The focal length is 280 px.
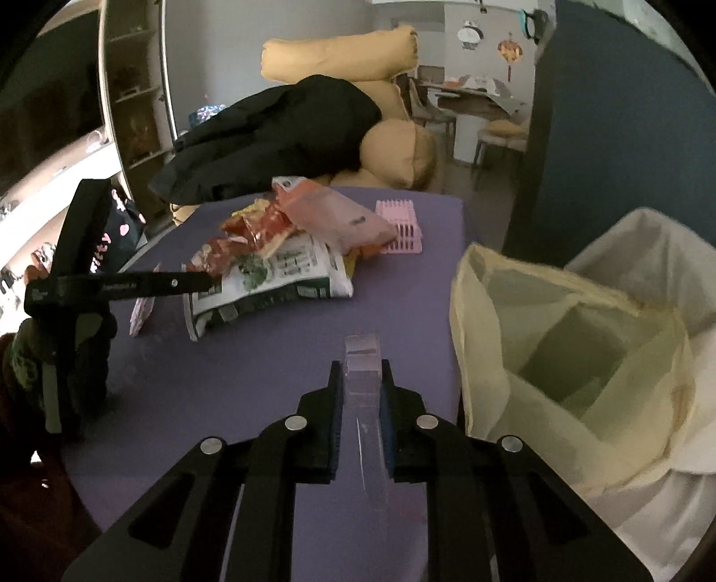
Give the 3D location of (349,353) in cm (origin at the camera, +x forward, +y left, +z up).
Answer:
(11.9, 0.4, -2.3)

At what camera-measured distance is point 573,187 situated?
0.906 ft

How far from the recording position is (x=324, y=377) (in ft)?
0.653

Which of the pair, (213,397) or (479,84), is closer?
(213,397)

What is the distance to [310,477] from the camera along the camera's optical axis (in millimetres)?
65

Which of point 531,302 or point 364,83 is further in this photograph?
point 364,83

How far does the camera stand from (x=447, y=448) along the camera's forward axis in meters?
0.067

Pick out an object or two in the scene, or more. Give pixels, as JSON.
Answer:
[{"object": "bag", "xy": [488, 287]}]

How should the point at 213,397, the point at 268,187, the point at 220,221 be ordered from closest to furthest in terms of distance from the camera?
the point at 213,397
the point at 220,221
the point at 268,187

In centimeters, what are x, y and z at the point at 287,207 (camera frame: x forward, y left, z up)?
(21.8, 6.0, 8.0)

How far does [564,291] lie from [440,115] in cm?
311.8

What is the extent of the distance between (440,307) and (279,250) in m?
0.160

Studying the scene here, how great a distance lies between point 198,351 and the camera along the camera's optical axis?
22.4 centimetres

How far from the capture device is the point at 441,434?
7.3cm

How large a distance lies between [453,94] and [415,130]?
2.301 m

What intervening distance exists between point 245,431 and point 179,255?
33.3 cm

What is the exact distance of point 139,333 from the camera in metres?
0.245

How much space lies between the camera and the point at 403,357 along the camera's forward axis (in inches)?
8.13
